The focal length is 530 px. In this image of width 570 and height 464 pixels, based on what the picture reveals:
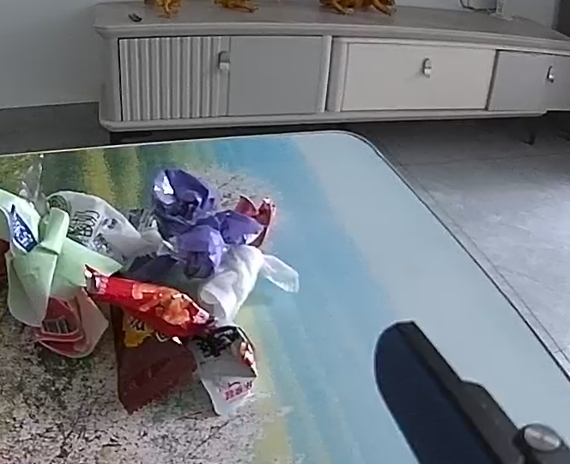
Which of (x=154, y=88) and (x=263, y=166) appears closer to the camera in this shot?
(x=263, y=166)

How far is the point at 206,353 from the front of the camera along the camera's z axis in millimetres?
297

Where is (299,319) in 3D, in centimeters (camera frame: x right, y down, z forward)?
(1.1, 5.9, 35.5)

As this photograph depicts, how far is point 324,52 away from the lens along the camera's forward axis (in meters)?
1.411

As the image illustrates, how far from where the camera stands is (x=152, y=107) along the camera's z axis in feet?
4.417

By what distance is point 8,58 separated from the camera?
55.15 inches

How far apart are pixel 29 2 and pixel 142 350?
1.445m

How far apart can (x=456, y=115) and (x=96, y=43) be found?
1.187 meters

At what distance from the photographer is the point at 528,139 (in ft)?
6.242

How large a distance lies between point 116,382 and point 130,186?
0.744 feet

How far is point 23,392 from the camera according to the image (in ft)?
0.886

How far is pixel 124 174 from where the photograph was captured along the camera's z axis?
0.484m

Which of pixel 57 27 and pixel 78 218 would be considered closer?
pixel 78 218

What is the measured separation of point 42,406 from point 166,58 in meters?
1.164

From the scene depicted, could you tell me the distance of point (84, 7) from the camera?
1379 mm

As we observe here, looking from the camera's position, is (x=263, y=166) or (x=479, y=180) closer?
(x=263, y=166)

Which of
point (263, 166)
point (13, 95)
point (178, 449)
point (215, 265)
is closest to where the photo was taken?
point (178, 449)

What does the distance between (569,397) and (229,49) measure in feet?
3.986

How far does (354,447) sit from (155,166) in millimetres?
339

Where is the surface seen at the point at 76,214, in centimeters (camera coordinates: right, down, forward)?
(-14.5, -1.1, 34.9)

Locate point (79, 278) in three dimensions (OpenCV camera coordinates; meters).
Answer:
(-0.122, 0.030, 0.299)

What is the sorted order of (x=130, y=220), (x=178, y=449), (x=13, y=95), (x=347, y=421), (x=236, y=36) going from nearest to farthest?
(x=178, y=449), (x=347, y=421), (x=130, y=220), (x=236, y=36), (x=13, y=95)

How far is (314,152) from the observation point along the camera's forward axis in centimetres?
55.7
